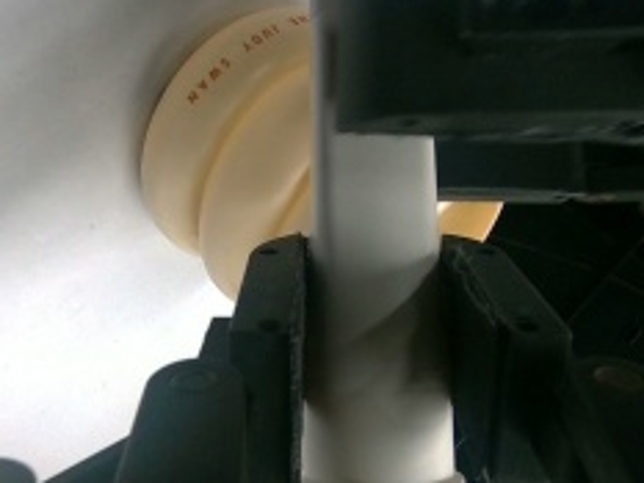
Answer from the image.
Is the white tube at pixel [371, 335] in excess of 4 centimetres from the lens? Write 1 for yes and 0 for no. 1
Is the surface at [526, 175] out past 8.9 centimetres from the camera? Write 1 for yes and 0 for no. 1
Where along the depth axis is the surface at [45, 304], counting from the camera? No need to be exact. Write numbers in words. Twenty-two centimetres
camera to the surface at [418, 166] distance pls
No need to be exact. Write numbers in words. Nine centimetres
Distance of the surface at [631, 111] from the lens? No need to be exact. Write numbers in words. Seven centimetres
Depth of the surface at [341, 296] from the viewer? No need to be exact. Write numbers in words. Nine centimetres
